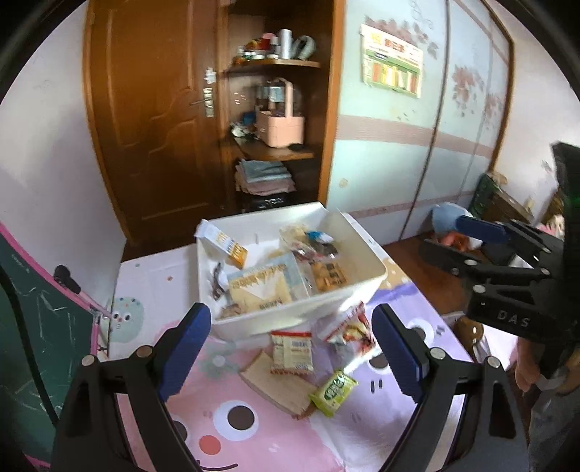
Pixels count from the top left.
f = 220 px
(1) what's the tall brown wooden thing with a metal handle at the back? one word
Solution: Door
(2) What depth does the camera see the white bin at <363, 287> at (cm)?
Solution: ~34.8 centimetres.
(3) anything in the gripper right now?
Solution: No, it's empty
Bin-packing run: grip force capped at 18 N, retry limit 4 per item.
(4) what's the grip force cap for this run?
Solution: 18 N
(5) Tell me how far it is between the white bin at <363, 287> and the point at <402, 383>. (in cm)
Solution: ~28.8 centimetres.
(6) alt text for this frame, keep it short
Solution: White bin of packaged items on a patterned table
